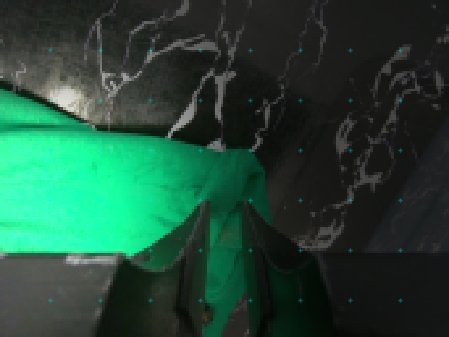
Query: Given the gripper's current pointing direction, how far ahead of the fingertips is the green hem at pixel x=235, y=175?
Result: 2 cm.
